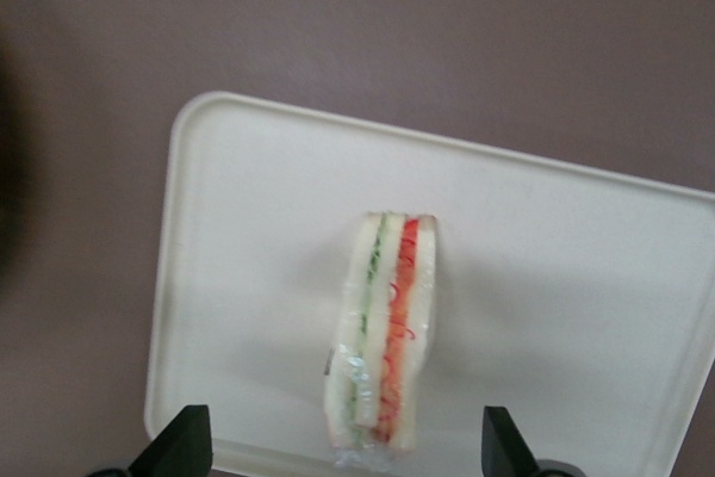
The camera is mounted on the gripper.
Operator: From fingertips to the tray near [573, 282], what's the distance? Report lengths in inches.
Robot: 8.2 in from the fingertips.
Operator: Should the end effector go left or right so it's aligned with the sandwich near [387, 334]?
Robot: Going by the photo, right.
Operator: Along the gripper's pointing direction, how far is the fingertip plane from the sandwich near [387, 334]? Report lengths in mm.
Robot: Close to 91 mm.
